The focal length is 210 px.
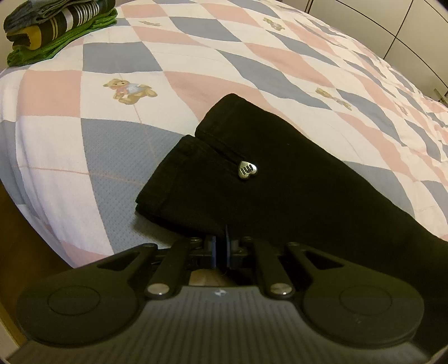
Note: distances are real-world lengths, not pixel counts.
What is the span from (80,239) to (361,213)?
0.806ft

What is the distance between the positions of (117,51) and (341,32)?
119.7 cm

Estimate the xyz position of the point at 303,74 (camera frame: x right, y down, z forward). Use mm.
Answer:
(171, -218, 364)

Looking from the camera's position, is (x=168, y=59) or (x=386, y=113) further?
(x=386, y=113)

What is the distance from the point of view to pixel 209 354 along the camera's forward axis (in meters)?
0.04

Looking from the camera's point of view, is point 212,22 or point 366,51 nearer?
point 212,22

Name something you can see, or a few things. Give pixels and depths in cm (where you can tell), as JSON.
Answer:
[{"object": "checked quilt", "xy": [117, 131], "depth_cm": 17.3}, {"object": "small silver heart charm", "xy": [248, 168]}]

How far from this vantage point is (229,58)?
33.1 cm

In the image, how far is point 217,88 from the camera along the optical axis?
0.26 meters

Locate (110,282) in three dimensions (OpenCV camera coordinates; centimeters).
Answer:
(-3.8, 3.6, 5.8)

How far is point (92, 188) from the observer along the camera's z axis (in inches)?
5.55

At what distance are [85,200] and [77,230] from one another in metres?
0.03

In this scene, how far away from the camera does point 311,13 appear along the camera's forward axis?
139.6 cm

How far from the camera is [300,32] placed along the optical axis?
1.689 feet

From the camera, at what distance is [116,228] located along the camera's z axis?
0.438ft

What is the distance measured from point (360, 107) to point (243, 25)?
37.0cm

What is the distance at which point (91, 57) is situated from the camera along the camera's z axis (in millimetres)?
255

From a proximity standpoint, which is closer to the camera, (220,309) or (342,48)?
(220,309)
